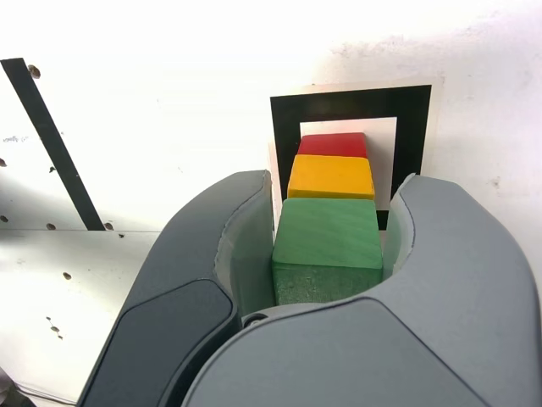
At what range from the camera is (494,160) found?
209 millimetres

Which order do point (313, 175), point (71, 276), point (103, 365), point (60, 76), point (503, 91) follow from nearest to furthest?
1. point (103, 365)
2. point (313, 175)
3. point (503, 91)
4. point (60, 76)
5. point (71, 276)

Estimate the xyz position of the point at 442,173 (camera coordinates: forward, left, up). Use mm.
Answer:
(219, -116, 20)

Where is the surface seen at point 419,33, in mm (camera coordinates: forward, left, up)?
(180, -83, 94)

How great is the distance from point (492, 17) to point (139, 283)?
8.25 inches

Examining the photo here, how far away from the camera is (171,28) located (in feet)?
0.660

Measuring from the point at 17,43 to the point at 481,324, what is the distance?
0.297 metres

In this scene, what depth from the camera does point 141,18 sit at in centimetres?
20.1

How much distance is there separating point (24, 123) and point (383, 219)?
11.33 inches

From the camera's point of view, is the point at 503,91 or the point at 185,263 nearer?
the point at 185,263

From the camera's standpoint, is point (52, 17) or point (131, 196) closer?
point (52, 17)

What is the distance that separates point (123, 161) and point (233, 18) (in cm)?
13.8

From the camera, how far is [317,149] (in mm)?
200

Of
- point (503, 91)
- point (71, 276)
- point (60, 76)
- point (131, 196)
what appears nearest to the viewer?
point (503, 91)

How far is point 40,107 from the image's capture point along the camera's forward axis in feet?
0.810

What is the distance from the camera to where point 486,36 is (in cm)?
17.5

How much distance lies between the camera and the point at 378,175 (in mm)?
228

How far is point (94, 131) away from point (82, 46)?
0.060 meters

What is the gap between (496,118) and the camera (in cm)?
19.6

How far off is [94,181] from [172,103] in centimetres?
10.6

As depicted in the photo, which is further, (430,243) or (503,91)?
(503,91)

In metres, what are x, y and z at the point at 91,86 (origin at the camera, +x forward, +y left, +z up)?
(0.231, 0.125, 0.082)

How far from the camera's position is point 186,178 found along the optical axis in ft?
0.846
